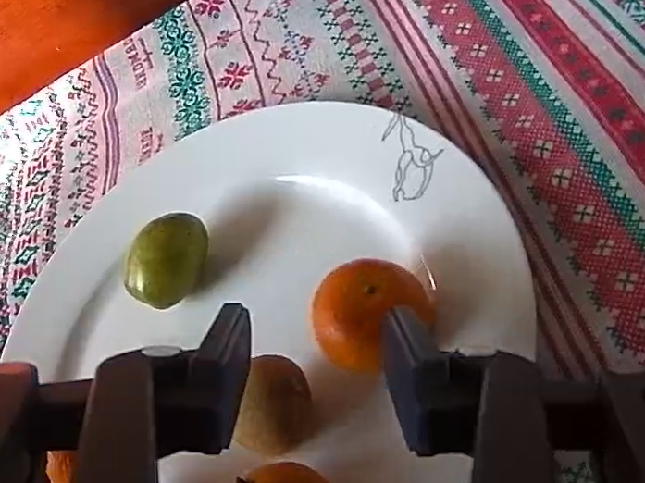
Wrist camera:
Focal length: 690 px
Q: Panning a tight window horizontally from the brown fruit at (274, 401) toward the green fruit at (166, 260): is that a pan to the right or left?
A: Left
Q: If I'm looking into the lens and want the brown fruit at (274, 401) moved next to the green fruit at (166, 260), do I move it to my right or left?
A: Right
